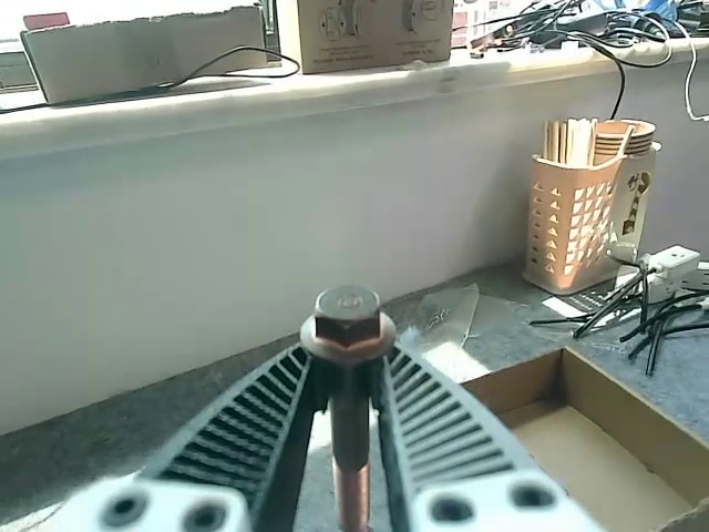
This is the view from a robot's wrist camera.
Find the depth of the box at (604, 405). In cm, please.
40.0 cm.
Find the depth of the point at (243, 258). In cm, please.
50.4 cm.
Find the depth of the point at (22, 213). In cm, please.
39.6 cm.
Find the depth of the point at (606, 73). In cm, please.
65.7 cm.
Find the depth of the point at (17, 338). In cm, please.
42.6 cm.
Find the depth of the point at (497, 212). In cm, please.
66.1 cm.
